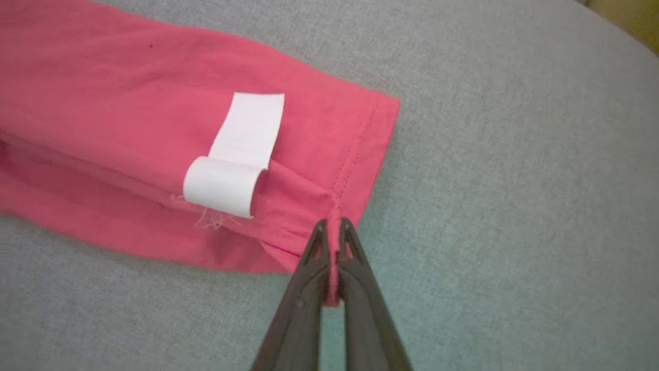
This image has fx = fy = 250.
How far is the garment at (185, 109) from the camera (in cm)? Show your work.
Physical size ≈ 13.0 cm
Edges: (151, 258), (205, 29)
Apparent size = √((205 − 151)² + (258 − 29)²) = 235 px
Depth = focal length × physical size / apparent size = 250 × 13.0 / 235 = 13.8 cm
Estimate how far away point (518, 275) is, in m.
0.15
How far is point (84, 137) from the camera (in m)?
0.11
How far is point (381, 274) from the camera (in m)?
0.14
